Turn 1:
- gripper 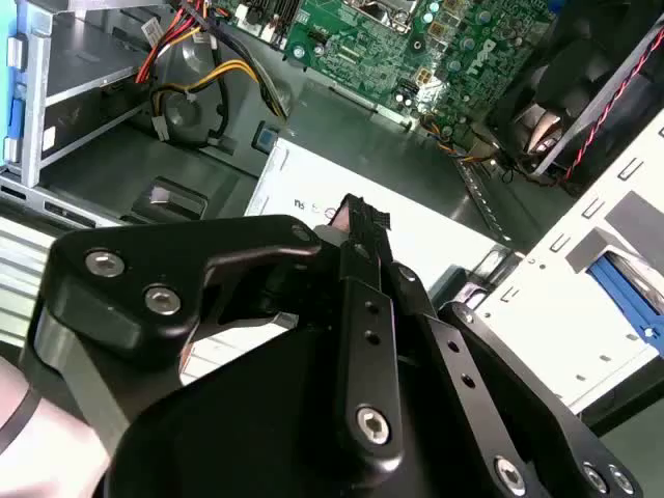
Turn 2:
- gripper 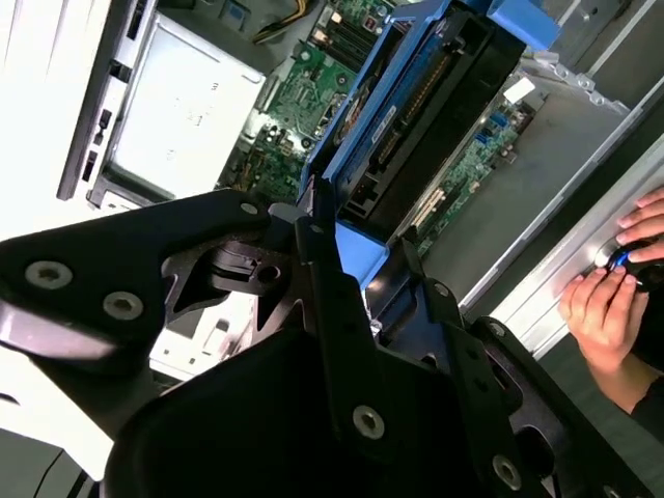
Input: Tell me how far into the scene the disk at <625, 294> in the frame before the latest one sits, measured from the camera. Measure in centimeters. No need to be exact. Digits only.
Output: 32
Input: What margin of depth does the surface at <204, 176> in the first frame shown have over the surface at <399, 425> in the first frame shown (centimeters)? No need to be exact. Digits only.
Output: 26
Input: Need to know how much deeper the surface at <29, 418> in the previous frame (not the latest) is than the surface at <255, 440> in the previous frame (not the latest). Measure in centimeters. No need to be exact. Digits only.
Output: 32
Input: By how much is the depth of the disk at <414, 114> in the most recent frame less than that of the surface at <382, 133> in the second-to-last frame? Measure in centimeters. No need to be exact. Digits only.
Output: 17
